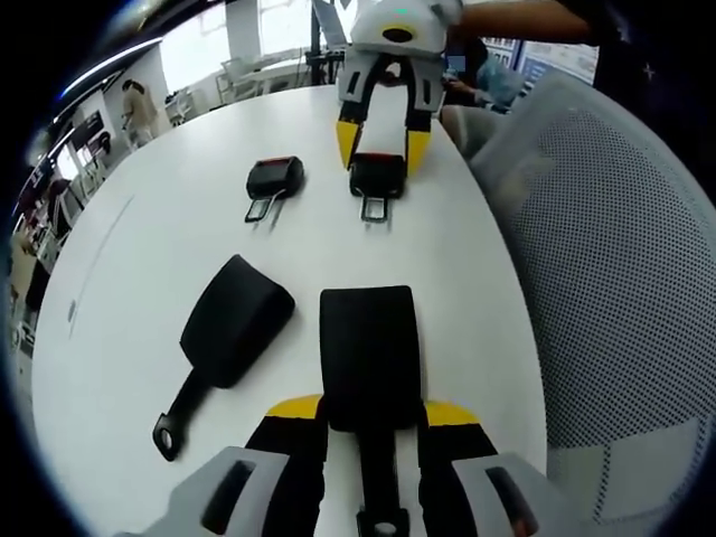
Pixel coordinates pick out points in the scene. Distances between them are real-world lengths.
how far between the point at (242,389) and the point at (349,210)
I get 6.5 in.
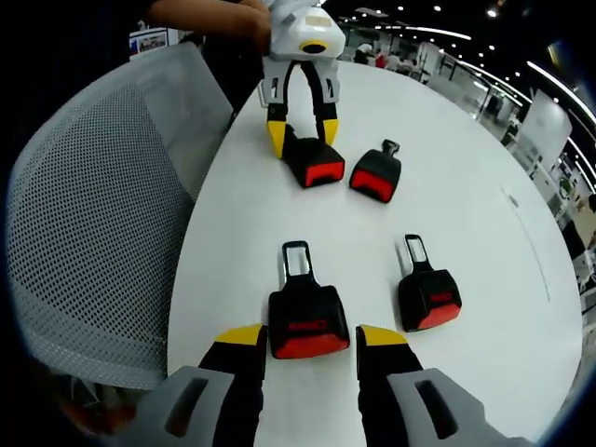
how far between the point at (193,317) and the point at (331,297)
I get 4.4 in.
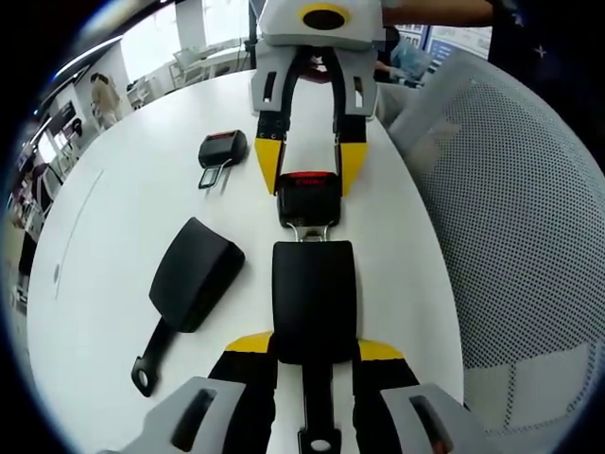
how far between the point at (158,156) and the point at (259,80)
I get 8.5 in.
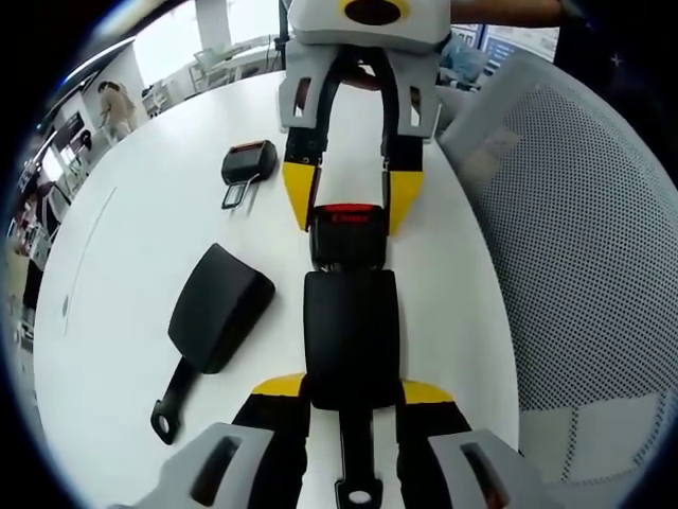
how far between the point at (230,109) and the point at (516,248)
I get 19.2 in.
